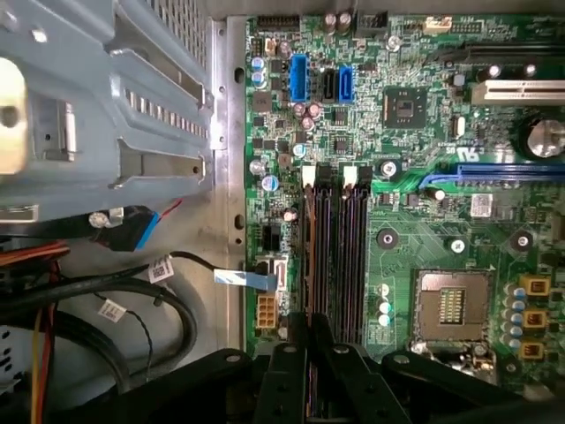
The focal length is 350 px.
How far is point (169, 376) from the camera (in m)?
0.094
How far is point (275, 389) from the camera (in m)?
0.088
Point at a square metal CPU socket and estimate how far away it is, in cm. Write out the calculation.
Location: (452, 298)
Edges: (415, 303), (487, 307)
Apparent size = sqrt((487 - 415)^2 + (307 - 303)^2) = 72 px
True size: about 4.1 cm
Distance from the camera = focal length * true size / apparent size = 350 * 4.1 / 72 = 19.9 cm
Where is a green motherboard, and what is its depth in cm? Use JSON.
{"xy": [438, 267], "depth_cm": 20.0}
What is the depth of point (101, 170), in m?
0.085
